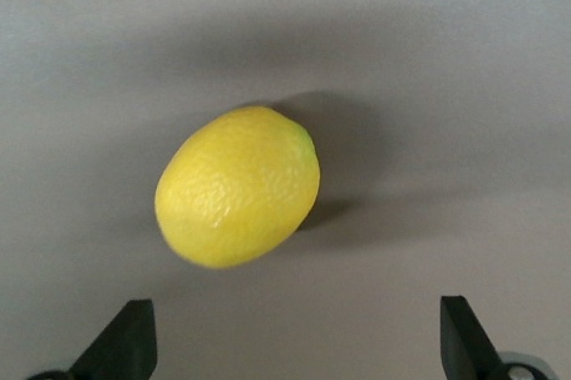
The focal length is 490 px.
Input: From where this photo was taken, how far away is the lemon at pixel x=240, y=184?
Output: 0.198 m.
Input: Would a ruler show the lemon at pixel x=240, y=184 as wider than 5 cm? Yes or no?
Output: Yes.
